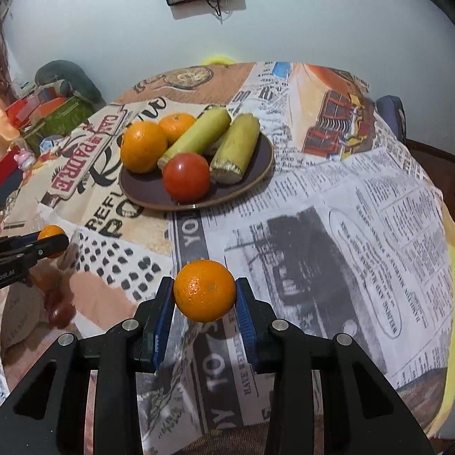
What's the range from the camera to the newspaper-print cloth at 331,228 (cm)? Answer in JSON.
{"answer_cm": 17.3}
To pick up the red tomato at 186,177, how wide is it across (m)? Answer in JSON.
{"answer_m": 0.047}
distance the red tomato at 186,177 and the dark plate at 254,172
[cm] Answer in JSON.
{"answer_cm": 7.5}
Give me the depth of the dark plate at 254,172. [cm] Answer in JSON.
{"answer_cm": 21.8}
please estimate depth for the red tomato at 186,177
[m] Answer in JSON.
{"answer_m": 0.195}
